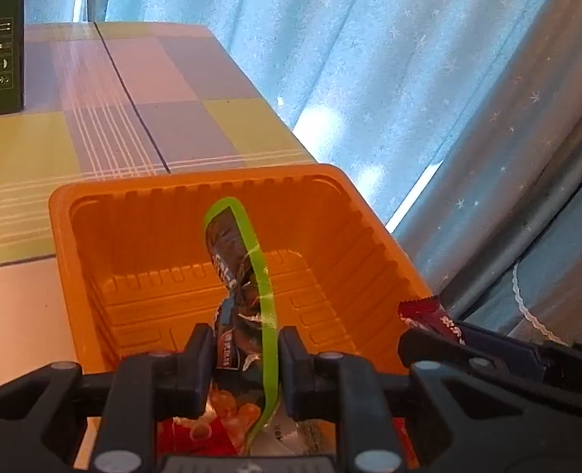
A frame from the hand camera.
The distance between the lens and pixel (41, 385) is 80 millimetres.
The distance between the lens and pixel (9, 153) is 322 millimetres.
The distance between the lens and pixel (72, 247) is 215 millimetres.
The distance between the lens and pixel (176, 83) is 478 millimetres.
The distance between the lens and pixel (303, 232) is 351 millimetres.
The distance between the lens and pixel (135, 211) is 265 millimetres.
